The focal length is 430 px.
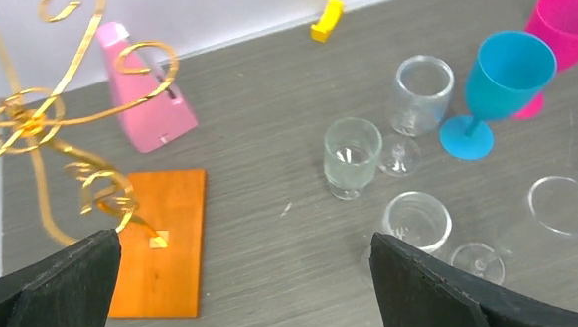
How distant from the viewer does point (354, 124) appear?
0.549 m

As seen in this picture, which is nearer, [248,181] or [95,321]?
[95,321]

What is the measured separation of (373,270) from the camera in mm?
149

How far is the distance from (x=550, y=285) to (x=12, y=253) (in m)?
0.737

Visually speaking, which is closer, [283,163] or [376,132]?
[376,132]

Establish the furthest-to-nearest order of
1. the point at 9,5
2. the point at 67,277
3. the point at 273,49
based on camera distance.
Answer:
the point at 273,49 > the point at 9,5 > the point at 67,277

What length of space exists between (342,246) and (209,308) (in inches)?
7.71

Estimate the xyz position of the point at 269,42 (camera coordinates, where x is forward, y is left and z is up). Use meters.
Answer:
(0.761, 0.036, 0.210)

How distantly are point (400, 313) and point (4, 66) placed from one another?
76.0 cm

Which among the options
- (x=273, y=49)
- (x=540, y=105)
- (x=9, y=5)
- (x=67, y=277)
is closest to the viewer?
(x=67, y=277)

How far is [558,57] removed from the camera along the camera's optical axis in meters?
0.550

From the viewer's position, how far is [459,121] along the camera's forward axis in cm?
66.2

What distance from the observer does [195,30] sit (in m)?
0.737

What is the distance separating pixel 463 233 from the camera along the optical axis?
58.6 centimetres

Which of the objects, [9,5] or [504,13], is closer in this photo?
[9,5]

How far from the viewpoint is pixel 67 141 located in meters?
0.684

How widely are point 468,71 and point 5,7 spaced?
0.701m

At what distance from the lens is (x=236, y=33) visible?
770 millimetres

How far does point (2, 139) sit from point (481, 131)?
0.773 meters

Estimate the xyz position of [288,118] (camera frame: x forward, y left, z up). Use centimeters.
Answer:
(68.4, 0.2, 6.9)

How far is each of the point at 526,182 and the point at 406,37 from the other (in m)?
0.301

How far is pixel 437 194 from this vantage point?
2.012 ft

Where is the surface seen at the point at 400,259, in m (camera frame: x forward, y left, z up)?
(0.123, -0.031, -0.027)
